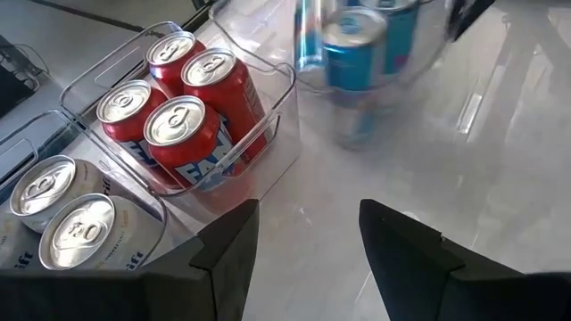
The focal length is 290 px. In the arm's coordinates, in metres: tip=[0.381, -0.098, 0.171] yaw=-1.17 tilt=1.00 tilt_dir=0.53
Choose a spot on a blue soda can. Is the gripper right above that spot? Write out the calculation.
Blue soda can: at (358, 45)
Spot straight below the gripper: (340, 304)
Error right in the image ≈ 0.041 m
Error up in the image ≈ 0.168 m
Image right, in the arm's axes = (cos(yaw), sin(yaw)) = (cos(-1.17), sin(-1.17)) = (0.390, -0.921)
Image up, in the arm's axes = (-sin(yaw), cos(yaw)) = (0.921, 0.390)
Move = error right × image right + error up × image up = 0.041 × (0.390, -0.921) + 0.168 × (0.921, 0.390) = (0.171, 0.028) m
Target = tip + move = (0.381, -0.098) + (0.171, 0.028) = (0.552, -0.070) m
Distance to move = √(0.171² + 0.028²) = 0.173 m
Lined up (within 0.02 m)? 0.173 ≥ 0.02, so no
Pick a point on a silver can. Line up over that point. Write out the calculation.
Silver can: at (102, 235)
Spot straight below the gripper: (340, 304)
Error right in the image ≈ -0.147 m
Error up in the image ≈ 0.024 m
Image right, in the arm's axes = (cos(yaw), sin(yaw)) = (cos(-1.17), sin(-1.17)) = (0.390, -0.921)
Image up, in the arm's axes = (-sin(yaw), cos(yaw)) = (0.921, 0.390)
Move = error right × image right + error up × image up = -0.147 × (0.390, -0.921) + 0.024 × (0.921, 0.390) = (-0.035, 0.145) m
Target = tip + move = (0.381, -0.098) + (-0.035, 0.145) = (0.346, 0.047) m
Distance to move = √((-0.035)² + 0.145²) = 0.149 m
Already lined up (within 0.02 m)? 0.149 ≥ 0.02, so no
